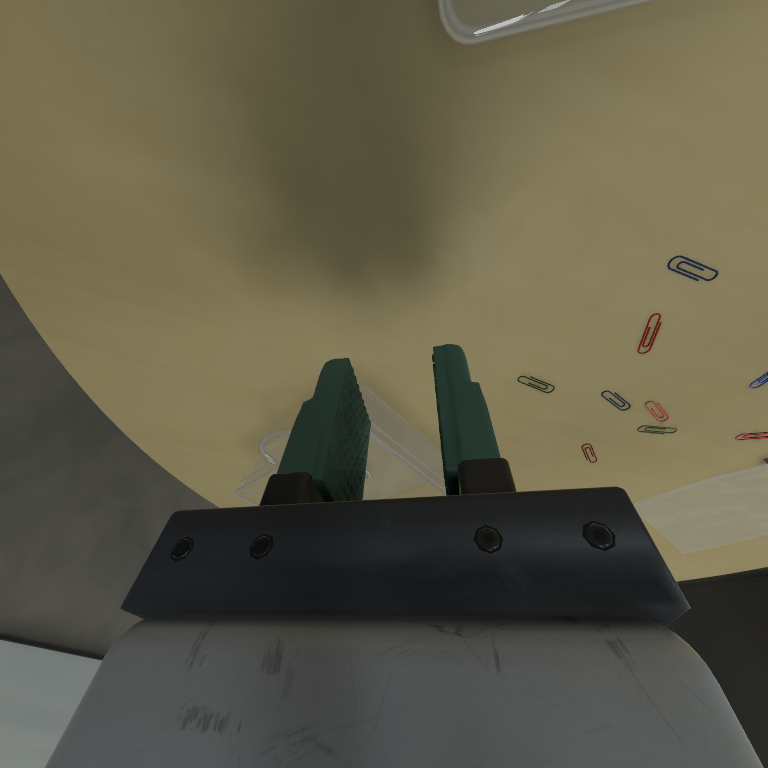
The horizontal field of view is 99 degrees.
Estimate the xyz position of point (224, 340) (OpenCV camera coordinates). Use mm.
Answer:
(-105, -29, 215)

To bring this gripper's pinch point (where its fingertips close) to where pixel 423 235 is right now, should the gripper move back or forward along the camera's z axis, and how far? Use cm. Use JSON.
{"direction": "forward", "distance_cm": 3.4}

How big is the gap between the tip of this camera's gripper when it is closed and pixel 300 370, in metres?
0.117

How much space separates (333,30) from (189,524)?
0.169m

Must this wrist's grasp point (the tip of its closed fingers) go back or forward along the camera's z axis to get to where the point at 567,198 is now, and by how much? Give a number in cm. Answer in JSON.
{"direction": "forward", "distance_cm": 2.0}

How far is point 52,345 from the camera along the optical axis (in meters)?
0.225

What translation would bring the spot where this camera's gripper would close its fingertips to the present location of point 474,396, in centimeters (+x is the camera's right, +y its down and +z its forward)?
(2.0, 0.1, -3.8)

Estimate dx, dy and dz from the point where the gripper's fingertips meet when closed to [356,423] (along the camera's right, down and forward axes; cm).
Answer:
(-1.6, 1.3, -1.0)

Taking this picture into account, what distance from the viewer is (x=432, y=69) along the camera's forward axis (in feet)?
0.411

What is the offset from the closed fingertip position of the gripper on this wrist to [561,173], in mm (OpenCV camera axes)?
(73, -95, 14)

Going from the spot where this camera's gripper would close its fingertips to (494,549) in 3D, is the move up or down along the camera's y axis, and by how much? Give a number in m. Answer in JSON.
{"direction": "down", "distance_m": 0.026}

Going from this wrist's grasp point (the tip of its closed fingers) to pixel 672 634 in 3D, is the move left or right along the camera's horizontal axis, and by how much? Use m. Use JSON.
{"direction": "right", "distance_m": 0.034}

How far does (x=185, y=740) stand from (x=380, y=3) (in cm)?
19.7

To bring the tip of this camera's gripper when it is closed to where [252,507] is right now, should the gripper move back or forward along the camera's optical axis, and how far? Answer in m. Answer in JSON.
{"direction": "back", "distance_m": 0.059}

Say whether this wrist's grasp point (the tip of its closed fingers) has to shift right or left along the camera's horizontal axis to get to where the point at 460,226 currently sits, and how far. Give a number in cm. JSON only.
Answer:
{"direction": "right", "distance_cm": 3.2}

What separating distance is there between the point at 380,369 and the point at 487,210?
0.112 meters

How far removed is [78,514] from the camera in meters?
0.488

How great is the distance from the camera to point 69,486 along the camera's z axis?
490 mm

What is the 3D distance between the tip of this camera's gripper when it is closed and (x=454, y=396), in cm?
4.0

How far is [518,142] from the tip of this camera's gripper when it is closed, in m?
0.117
